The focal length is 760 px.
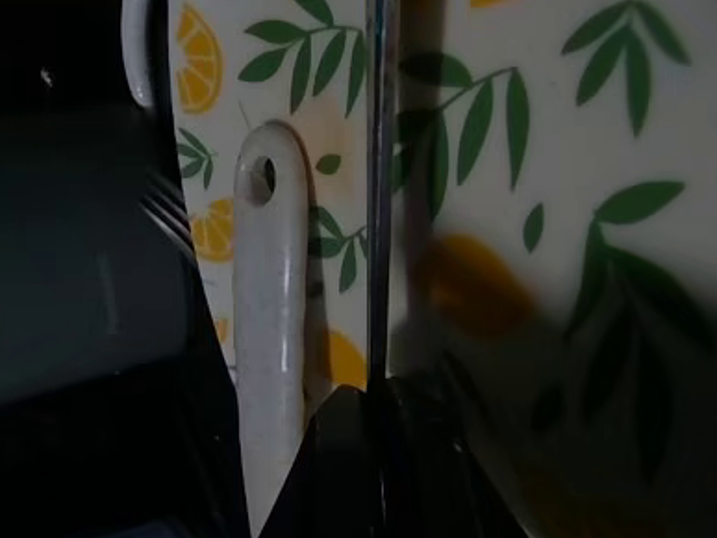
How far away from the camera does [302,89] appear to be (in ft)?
0.44

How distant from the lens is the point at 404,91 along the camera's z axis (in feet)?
0.37

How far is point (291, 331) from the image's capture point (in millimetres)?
137

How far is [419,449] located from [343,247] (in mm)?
51

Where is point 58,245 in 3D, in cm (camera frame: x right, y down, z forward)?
(-11.0, -0.8, 26.7)

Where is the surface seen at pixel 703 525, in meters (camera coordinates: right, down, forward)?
(0.041, 0.031, 0.092)

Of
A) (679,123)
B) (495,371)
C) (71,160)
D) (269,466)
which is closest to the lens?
(679,123)

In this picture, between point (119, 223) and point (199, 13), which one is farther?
point (119, 223)

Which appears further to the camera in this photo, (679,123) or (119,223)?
(119,223)

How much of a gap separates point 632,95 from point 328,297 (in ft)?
0.21

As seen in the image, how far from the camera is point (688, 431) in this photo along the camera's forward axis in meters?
0.09

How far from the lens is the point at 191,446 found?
30.4cm

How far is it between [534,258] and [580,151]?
15mm

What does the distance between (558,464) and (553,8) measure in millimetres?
59

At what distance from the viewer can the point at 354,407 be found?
96mm

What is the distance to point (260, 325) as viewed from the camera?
145mm

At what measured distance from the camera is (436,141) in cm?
10.9

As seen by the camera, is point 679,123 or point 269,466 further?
point 269,466

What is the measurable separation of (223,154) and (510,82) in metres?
0.08

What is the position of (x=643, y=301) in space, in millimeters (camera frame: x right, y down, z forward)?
(32, 4, 87)

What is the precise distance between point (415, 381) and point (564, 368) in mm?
24

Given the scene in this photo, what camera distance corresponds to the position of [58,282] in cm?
27.3

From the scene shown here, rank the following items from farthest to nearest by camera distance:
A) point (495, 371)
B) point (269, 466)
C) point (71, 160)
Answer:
1. point (71, 160)
2. point (269, 466)
3. point (495, 371)
